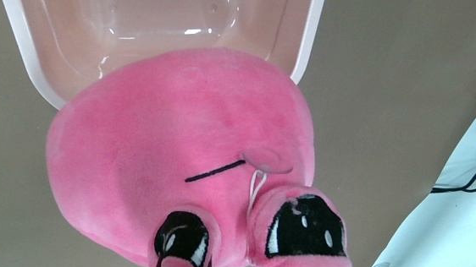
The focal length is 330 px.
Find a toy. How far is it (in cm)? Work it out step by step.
Position in the image: (181, 156)
Endpoints: (81, 231), (313, 156)
Span in pixels = sqrt((313 - 81)**2 + (231 - 156)**2) = 244 px
Actual span ~ 15.2 cm
Depth = focal length * actual span / span in pixels = 330 * 15.2 / 244 = 20.6 cm
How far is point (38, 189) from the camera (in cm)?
52.0
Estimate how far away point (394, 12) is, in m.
0.430
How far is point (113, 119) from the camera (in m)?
0.200
